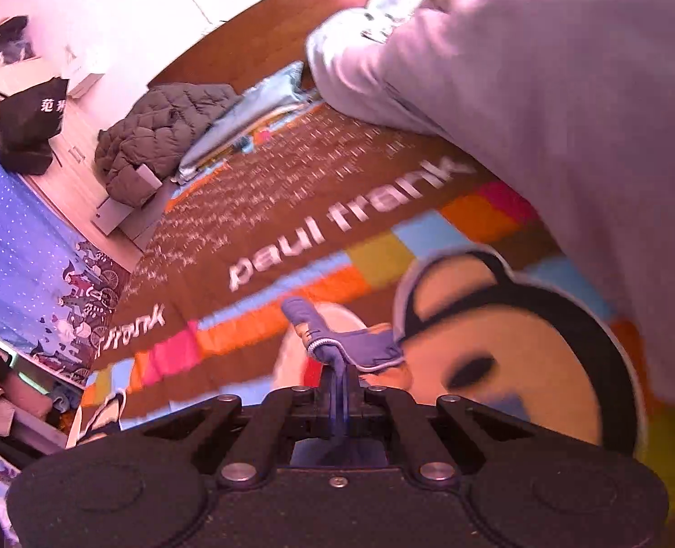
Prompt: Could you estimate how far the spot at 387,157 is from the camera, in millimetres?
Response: The camera is 563 millimetres from the spot at 387,157.

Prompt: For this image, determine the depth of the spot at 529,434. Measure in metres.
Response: 0.063 metres from the camera.

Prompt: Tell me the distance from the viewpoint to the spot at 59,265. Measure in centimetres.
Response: Roughly 95.1 centimetres from the viewpoint.

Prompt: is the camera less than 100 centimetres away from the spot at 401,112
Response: Yes

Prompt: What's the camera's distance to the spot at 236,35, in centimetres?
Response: Estimated at 133.4 centimetres.

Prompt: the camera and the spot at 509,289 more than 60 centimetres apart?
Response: No

